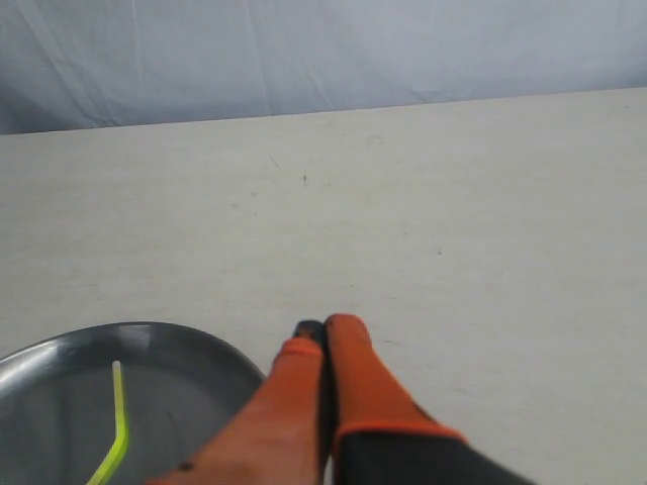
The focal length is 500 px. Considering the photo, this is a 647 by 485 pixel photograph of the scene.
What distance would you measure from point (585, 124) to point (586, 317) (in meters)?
0.303

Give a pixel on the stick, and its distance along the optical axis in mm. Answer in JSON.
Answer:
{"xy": [120, 426], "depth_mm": 302}

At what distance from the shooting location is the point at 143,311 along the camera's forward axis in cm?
38.0

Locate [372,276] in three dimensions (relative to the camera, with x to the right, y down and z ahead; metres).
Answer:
(0.040, 0.046, 0.395)

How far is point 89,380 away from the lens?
0.330 meters

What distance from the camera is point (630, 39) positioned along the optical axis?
0.583 metres

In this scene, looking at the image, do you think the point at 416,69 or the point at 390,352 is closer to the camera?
the point at 390,352

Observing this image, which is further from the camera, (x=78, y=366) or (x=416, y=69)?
(x=416, y=69)

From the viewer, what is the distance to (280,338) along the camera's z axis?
0.351 meters

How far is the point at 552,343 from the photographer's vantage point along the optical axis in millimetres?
334

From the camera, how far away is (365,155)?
0.545 metres

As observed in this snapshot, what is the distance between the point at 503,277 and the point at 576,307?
2.08 inches

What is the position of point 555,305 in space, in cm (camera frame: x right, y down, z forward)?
(16.7, 6.2, 35.9)

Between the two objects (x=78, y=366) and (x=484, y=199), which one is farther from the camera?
(x=484, y=199)

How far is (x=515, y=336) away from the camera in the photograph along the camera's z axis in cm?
34.0

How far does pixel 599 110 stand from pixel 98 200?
1.872ft

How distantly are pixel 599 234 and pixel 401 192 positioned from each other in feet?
0.563

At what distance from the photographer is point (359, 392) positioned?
8.2 centimetres
